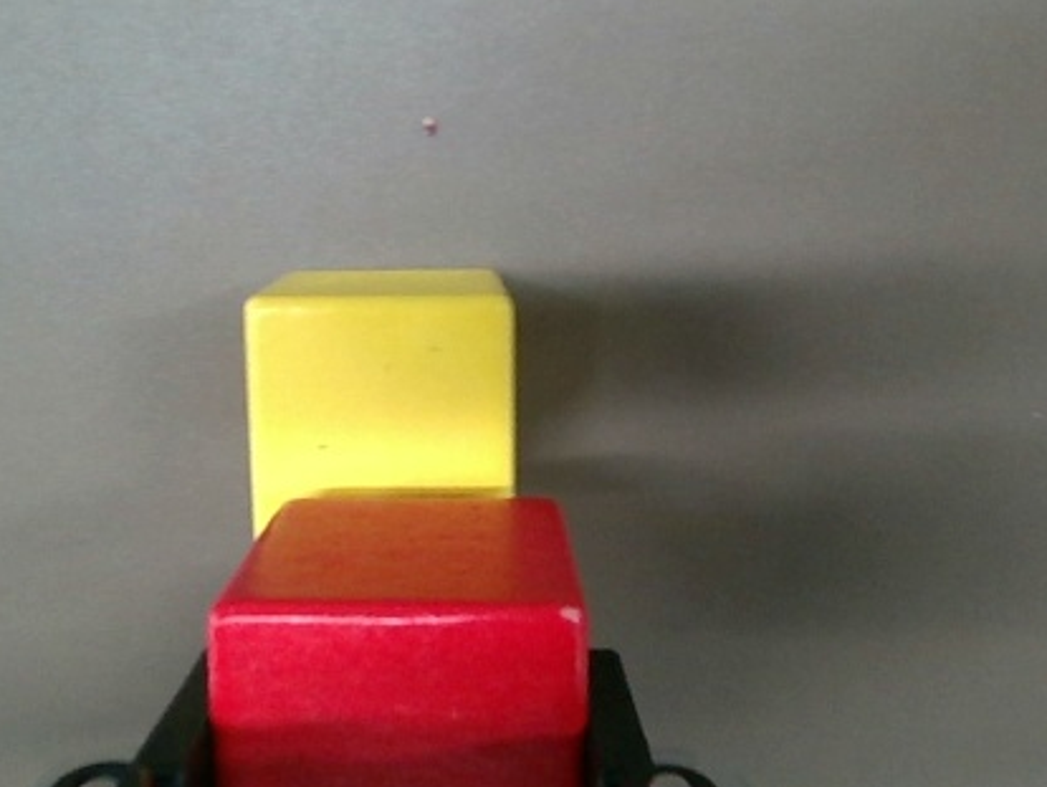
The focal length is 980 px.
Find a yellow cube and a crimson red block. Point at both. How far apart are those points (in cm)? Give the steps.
Yellow cube: at (378, 383), depth ≈ 17.3 cm
Crimson red block: at (398, 712), depth ≈ 12.7 cm
Offset across the image ≈ 4.1 cm
Depth offset = 17.3 - 12.7 = 4.6 cm
Total distance = sqrt(offset across the image^2 + depth offset^2) = sqrt(4.1^2 + 4.6^2) = 6.2 cm
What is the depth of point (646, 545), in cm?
23.2
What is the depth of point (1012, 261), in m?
0.22
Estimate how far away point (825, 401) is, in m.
0.23
